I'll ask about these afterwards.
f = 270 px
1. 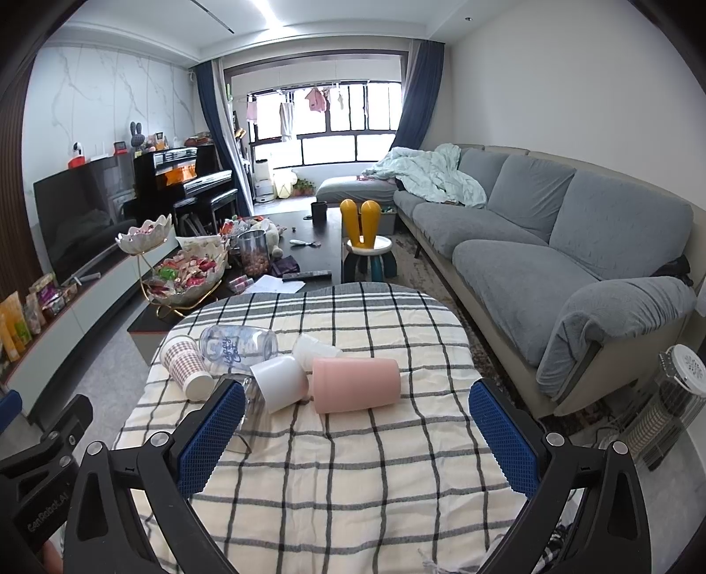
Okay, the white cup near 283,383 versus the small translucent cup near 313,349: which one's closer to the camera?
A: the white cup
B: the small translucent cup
A: the white cup
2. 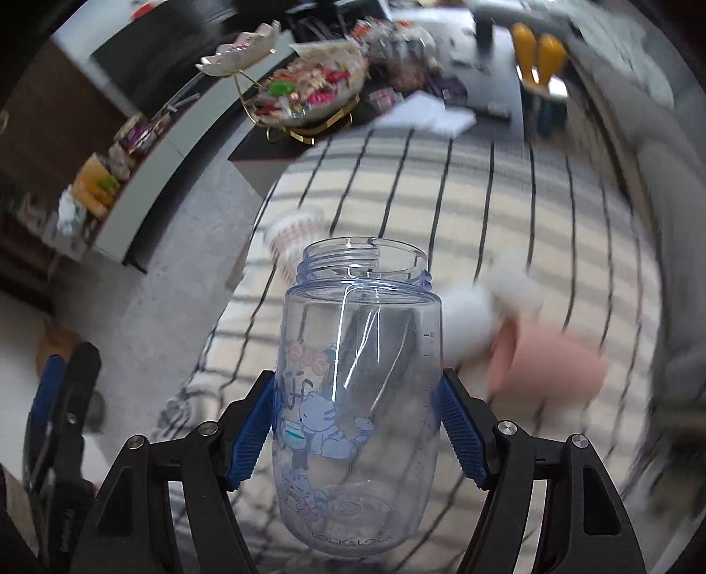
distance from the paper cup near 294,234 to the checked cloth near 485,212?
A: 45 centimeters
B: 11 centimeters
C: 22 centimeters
C: 22 centimeters
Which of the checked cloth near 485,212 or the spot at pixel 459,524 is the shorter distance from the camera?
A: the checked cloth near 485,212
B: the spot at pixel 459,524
B: the spot at pixel 459,524
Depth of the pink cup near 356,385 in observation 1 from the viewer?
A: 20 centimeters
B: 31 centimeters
B: 31 centimeters
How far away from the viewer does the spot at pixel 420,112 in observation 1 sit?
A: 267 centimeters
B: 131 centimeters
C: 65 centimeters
A: 267 centimeters
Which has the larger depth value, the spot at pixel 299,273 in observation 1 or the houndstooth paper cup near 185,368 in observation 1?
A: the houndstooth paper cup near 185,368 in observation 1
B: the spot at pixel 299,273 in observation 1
B: the spot at pixel 299,273 in observation 1
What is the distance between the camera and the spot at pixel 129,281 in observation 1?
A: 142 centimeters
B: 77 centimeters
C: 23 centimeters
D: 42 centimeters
A: 142 centimeters
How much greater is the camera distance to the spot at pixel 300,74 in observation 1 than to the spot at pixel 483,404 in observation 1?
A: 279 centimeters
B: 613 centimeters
A: 279 centimeters
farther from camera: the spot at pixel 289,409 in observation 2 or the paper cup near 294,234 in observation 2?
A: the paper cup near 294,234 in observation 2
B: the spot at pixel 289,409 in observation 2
A: the paper cup near 294,234 in observation 2
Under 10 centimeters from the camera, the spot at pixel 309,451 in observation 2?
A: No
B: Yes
B: Yes
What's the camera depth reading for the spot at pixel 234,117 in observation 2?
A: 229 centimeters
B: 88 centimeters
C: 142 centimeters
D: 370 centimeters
C: 142 centimeters
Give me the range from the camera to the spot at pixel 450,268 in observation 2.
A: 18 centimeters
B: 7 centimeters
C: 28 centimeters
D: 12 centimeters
C: 28 centimeters
